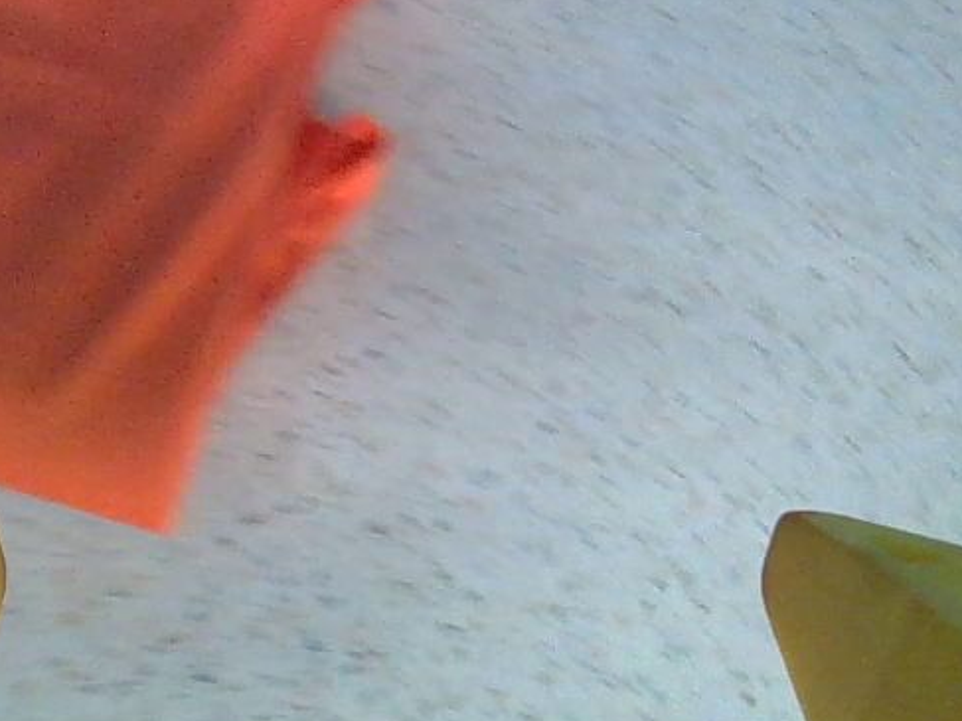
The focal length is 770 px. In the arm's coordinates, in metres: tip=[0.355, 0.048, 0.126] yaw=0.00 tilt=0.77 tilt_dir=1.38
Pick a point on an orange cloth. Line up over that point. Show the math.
Orange cloth: at (38, 168)
Spot straight below the gripper: (301, 522)
Offset right in the image ≈ -0.062 m
Offset up in the image ≈ 0.071 m
Image right, in the arm's axes = (cos(yaw), sin(yaw)) = (cos(0.00), sin(0.00)) = (1.000, 0.000)
Image up, in the arm's axes = (-sin(yaw), cos(yaw)) = (0.000, 1.000)
Move = offset right · image right + offset up · image up = -0.062 · (1.000, 0.000) + 0.071 · (0.000, 1.000) = (-0.062, 0.071) m
Target = tip + move = (0.355, 0.048) + (-0.062, 0.071) = (0.293, 0.119) m
Distance to move = √((-0.062)² + 0.071²) = 0.094 m
Lined up before the move (within 0.02 m)? 0.094 ≥ 0.02, so no
